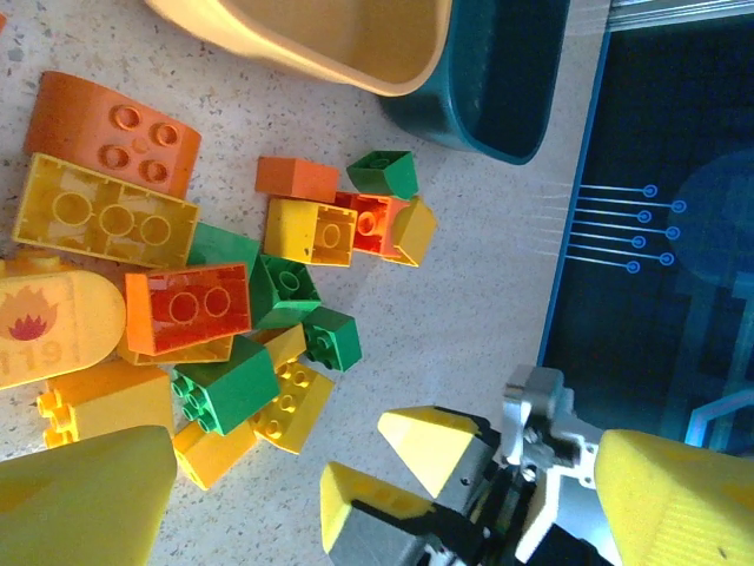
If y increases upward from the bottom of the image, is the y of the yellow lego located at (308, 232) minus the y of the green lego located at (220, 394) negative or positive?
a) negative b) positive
b
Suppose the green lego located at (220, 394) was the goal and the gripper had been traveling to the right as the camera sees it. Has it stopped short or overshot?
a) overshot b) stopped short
a
